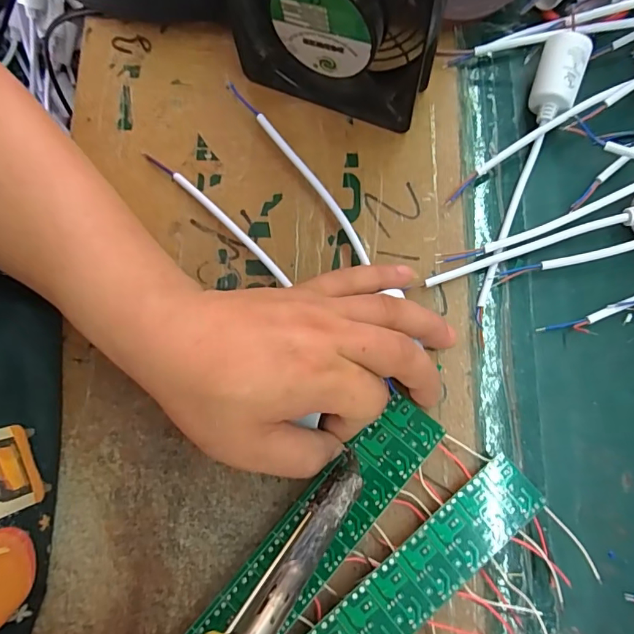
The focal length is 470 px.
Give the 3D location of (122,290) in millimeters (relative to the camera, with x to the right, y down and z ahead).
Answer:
(-88, -11, 222)

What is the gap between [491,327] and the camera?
283 mm

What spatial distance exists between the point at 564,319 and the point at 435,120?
0.513 ft

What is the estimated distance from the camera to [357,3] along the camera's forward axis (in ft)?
0.810

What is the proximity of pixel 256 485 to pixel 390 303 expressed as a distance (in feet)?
0.425

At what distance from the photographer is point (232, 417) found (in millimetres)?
204

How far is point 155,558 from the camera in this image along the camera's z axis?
25.9 centimetres

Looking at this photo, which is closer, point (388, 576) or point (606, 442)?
point (388, 576)

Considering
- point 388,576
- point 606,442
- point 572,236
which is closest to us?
point 388,576

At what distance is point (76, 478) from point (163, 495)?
0.169 feet

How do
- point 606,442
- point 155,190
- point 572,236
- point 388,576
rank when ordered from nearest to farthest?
point 388,576 → point 606,442 → point 572,236 → point 155,190

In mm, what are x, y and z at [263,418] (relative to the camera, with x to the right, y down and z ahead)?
(-22, 45, 203)

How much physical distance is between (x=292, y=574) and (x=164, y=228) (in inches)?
8.72

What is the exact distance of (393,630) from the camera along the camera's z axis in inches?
8.89

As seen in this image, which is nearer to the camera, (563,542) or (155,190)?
(563,542)

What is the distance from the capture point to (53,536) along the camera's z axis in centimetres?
26.5

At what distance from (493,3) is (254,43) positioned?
0.532 ft

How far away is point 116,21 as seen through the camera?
35.7cm

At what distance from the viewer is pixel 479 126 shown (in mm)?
321

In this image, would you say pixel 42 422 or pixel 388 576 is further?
pixel 42 422

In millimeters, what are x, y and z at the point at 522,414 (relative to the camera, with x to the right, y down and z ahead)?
(123, 58, 268)

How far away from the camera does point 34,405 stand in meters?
0.271
